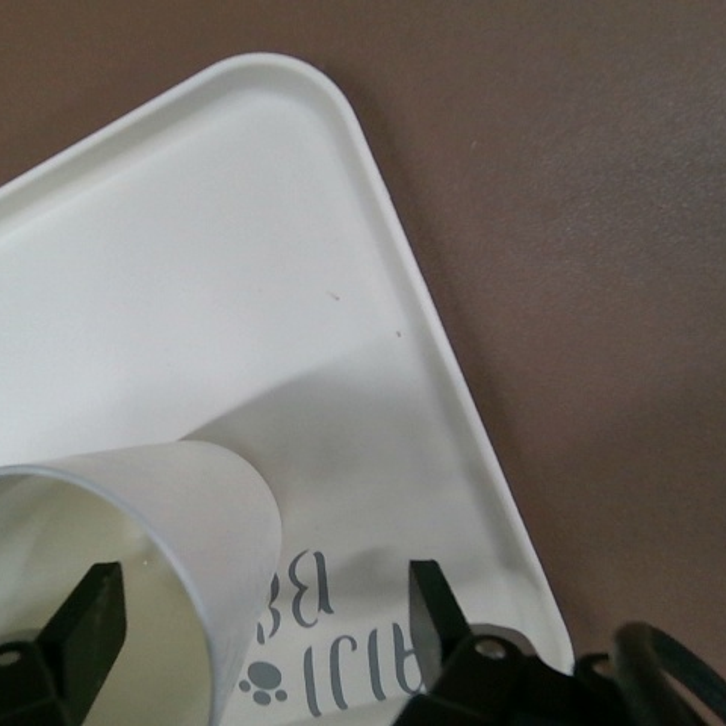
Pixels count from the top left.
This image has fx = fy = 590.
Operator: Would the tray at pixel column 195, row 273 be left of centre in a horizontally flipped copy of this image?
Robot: No.
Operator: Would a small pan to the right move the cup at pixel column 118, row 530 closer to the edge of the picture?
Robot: Yes.
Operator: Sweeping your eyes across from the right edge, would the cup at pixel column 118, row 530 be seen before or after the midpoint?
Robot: After.
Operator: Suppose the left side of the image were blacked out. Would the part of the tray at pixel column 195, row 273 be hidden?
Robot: Yes.
